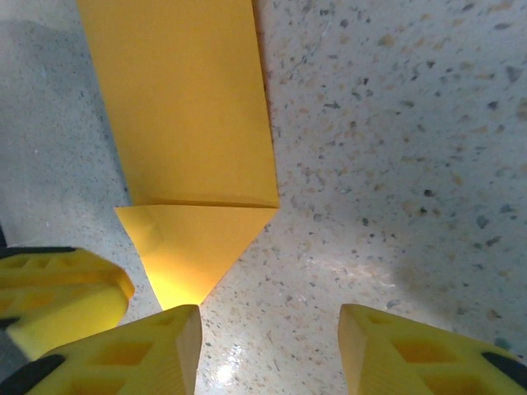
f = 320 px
Looking down the gripper's axis, how far ahead of the tips is the paper at 178,69? 3.3 inches.
Check the wrist cam and decide if the hand goes up or down to aim at the paper at 178,69. Up.
My fingers vs the paper at 178,69: how far apart, left to right? Left 1.6 inches.
